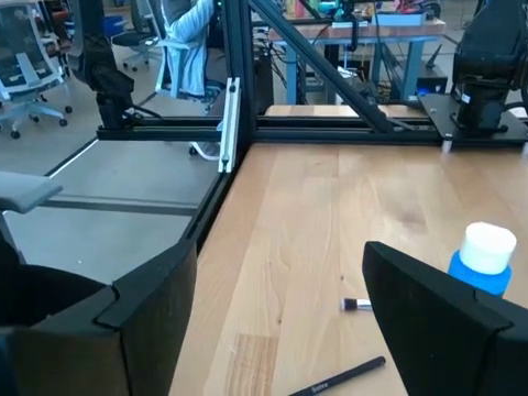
Hooking the bottle located at (x=480, y=267) and towing it leftward across the picture would take it which way, toward the centre or away from the centre? -> toward the centre
Panning which way, right or left, would be sensible if you want the white cap located at (x=487, y=248) centred in the shot? -> right
To bring the bottle located at (x=480, y=267) within the gripper's grasp, should the gripper travel toward the camera image's left side? -> no
Of the gripper's right or left sides in the wrist camera view, which one has the white cap located at (x=487, y=248)? -> right
